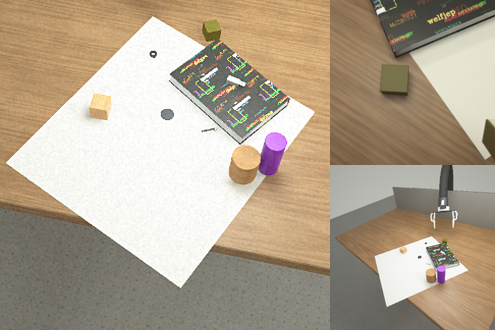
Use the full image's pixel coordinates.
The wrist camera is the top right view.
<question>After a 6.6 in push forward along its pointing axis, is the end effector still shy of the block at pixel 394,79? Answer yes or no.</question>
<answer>No.</answer>
